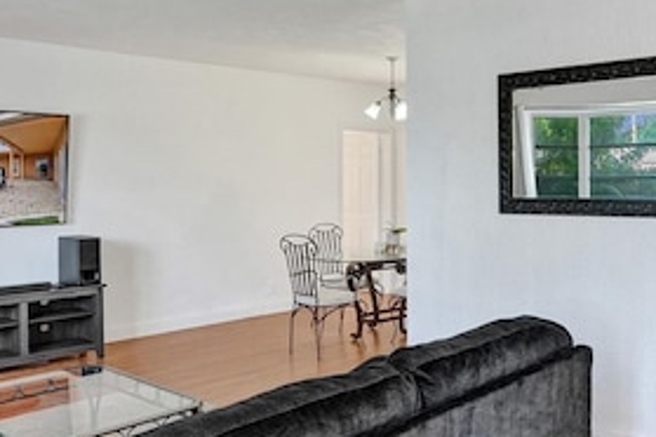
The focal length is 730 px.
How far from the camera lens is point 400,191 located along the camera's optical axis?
8.92 meters

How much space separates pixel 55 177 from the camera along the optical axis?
21.0 feet

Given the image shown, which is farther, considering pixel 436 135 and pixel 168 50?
pixel 168 50

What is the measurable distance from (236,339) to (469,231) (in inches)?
123

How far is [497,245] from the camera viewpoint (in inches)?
156

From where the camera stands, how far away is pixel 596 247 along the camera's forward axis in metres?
3.54

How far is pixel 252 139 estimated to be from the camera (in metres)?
7.55

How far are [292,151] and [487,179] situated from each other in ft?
13.4

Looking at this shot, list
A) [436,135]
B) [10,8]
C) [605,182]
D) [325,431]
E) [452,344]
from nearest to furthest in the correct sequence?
[325,431]
[452,344]
[605,182]
[436,135]
[10,8]

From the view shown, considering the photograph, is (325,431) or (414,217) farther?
(414,217)

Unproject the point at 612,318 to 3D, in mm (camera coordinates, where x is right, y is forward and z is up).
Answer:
(1417, 3485, -500)

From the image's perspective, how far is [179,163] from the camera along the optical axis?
23.3 ft

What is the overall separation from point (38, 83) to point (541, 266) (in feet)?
14.6

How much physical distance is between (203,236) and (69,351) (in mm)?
1629

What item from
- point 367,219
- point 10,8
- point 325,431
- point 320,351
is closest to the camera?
point 325,431

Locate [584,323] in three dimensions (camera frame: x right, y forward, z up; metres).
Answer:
(1.31, 3.61, -0.54)

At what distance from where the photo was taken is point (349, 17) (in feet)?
16.4

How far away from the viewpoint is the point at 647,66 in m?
3.28

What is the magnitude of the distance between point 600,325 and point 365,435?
220 centimetres

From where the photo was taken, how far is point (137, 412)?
11.8ft

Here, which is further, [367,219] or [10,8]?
[367,219]

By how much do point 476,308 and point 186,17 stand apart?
2810mm

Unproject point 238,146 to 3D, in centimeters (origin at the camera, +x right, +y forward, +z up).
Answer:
(-83, 746, 72)
